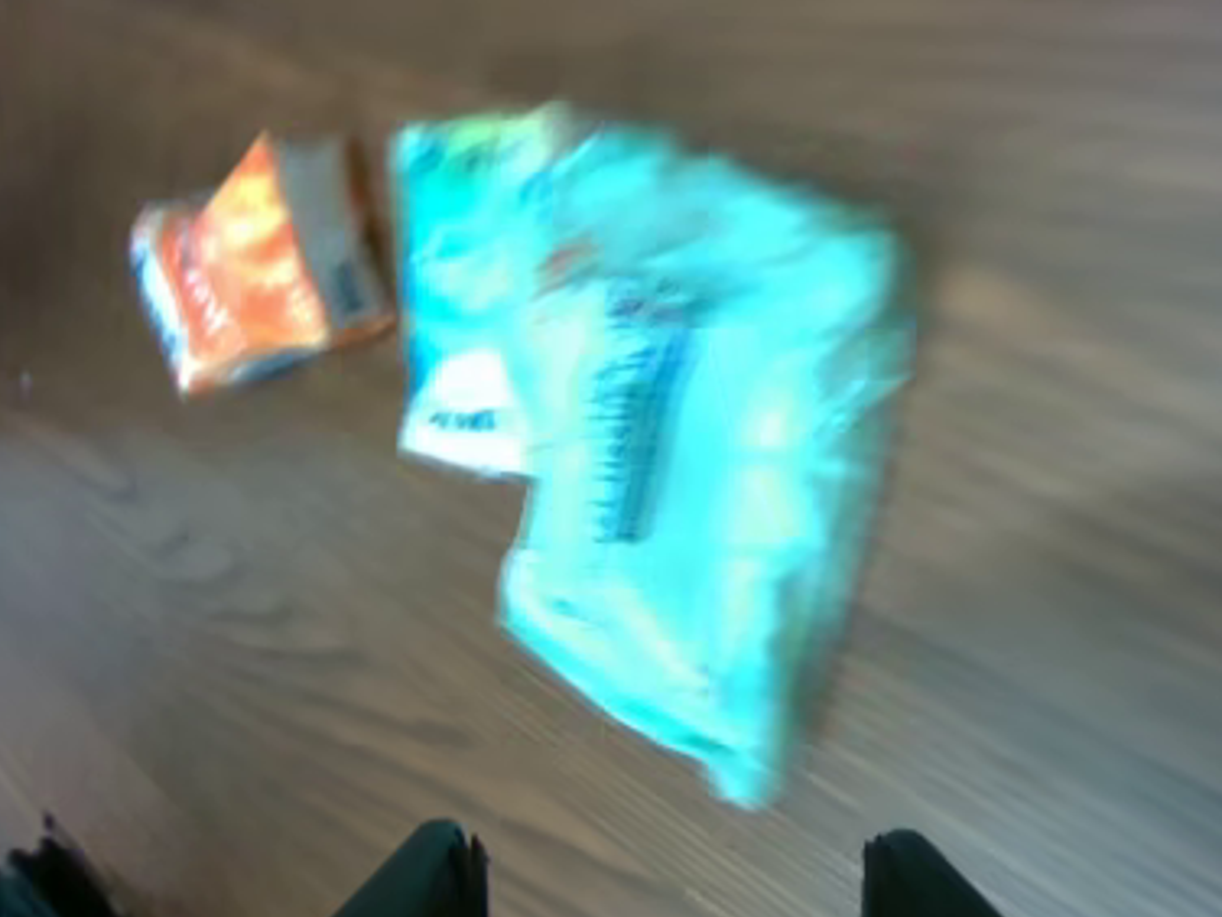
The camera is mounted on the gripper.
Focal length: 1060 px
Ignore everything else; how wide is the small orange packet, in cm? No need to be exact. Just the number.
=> 5
